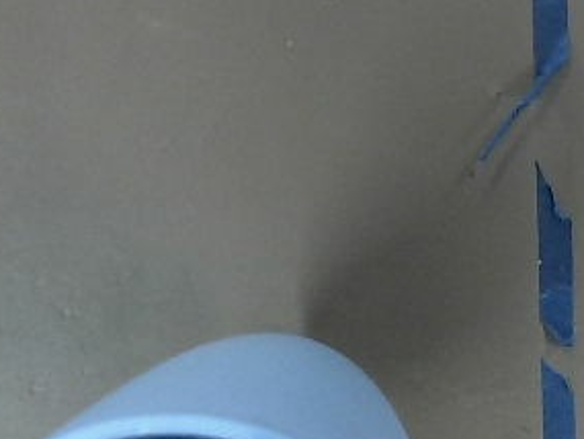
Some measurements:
Which has the lower depth value, point (111, 403) or point (445, 304)? Reply in plain English.
=> Should be point (111, 403).
How far back from the lens is point (386, 310)? In mm, please. Reply in plain English.
=> About 276 mm.
Let me check the distance from point (115, 282) to point (111, 403). In mm, please. Reply in plain English.
=> Around 121 mm.
In this picture, how far from the camera is point (99, 257)? In mm, please. Reply in plain English.
=> About 279 mm from the camera.
